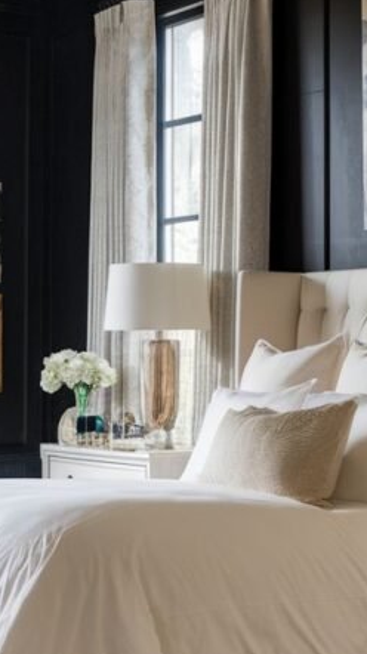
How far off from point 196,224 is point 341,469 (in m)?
2.52

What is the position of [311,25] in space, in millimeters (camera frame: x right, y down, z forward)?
(480, -1127, 5768)

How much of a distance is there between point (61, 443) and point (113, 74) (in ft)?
5.52

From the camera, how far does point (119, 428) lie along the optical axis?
6.29 m

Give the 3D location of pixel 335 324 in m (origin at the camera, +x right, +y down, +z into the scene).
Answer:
(0.54, -0.01, 5.44)

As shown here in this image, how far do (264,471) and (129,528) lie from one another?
2.36 ft

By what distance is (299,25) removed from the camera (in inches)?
230

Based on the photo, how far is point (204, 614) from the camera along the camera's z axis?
11.4 ft

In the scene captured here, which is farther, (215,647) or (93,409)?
(93,409)

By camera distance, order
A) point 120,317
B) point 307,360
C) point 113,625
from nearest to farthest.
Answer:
1. point 113,625
2. point 307,360
3. point 120,317

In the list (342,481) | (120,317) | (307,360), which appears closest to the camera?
(342,481)

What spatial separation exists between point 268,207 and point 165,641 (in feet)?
9.11

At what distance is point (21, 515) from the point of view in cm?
363

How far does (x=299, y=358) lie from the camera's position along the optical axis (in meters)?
5.05

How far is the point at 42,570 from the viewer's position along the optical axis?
3354 millimetres

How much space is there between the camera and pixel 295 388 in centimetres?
464

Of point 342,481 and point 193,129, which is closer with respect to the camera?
point 342,481

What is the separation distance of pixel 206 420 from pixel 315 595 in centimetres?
125

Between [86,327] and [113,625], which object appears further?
[86,327]

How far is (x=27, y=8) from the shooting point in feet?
24.4

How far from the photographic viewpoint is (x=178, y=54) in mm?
6631

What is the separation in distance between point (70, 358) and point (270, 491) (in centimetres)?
235

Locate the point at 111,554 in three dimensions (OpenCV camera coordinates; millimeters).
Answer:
(-162, 514, 3409)
